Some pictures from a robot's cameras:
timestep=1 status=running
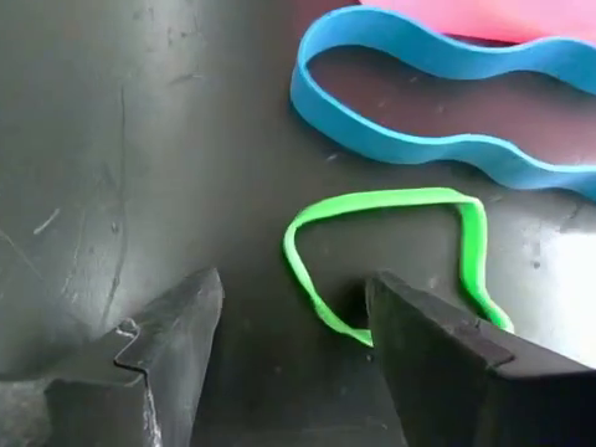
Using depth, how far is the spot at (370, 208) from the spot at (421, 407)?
From the spot at (370, 208) to the spot at (421, 407) it is 5.7 centimeters.
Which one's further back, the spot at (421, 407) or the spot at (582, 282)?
In this photo, of the spot at (421, 407) and the spot at (582, 282), the more distant one is the spot at (582, 282).
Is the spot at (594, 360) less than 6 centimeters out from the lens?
No
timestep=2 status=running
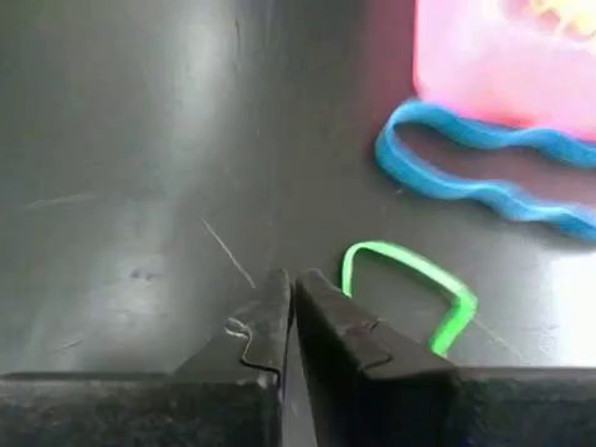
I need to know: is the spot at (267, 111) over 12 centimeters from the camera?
Yes
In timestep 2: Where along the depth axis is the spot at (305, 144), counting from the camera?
The spot at (305, 144) sits 20.1 centimeters from the camera.
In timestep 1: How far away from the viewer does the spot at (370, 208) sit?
Relative to the camera, the spot at (370, 208) sits at a depth of 12.2 centimeters.
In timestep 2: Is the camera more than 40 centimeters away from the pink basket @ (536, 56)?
No
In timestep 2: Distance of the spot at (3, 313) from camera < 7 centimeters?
No
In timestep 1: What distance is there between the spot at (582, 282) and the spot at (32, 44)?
A string stretched from the spot at (582, 282) to the spot at (32, 44) would measure 18.0 centimeters.
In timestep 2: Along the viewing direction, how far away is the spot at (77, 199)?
From where the picture was taken, the spot at (77, 199) is about 17.1 centimeters away.
